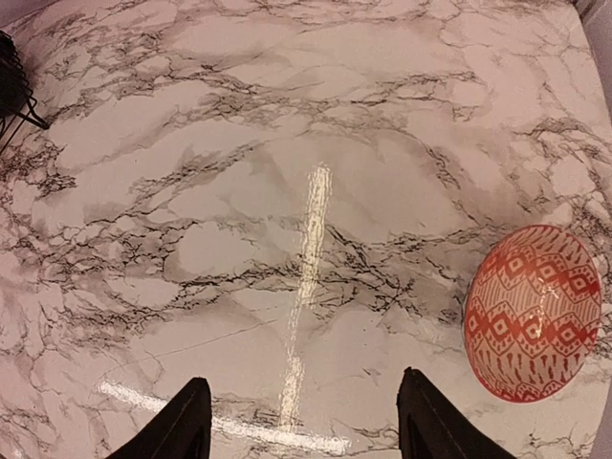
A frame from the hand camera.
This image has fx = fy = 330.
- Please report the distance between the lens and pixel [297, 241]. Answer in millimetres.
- 248 millimetres
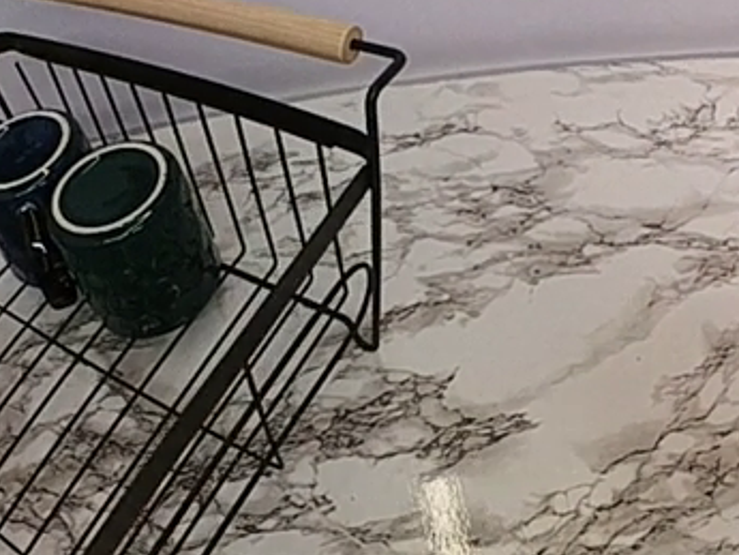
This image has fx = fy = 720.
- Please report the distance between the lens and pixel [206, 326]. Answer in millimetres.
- 452 millimetres
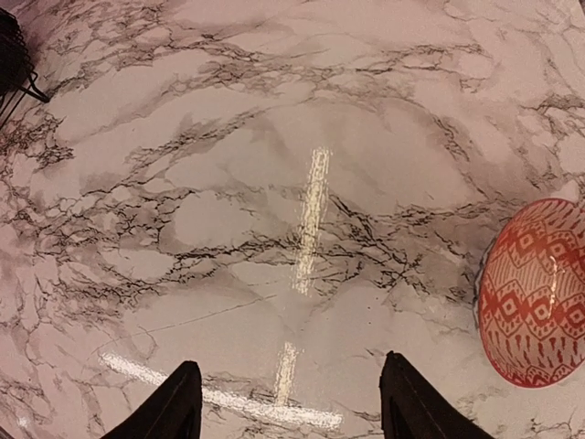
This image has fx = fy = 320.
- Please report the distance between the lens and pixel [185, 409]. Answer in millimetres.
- 77 millimetres
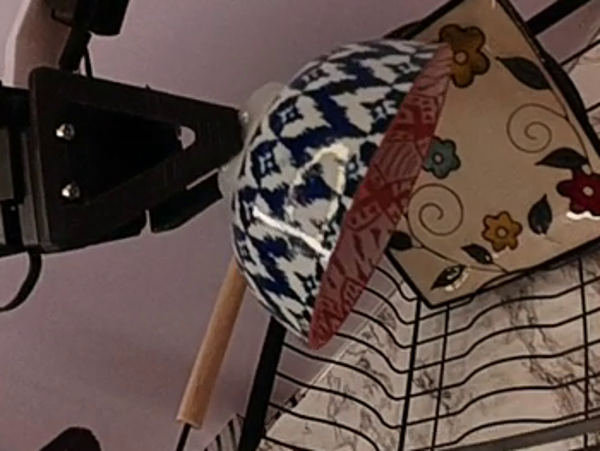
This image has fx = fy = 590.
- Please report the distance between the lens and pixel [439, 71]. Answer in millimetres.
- 182 millimetres
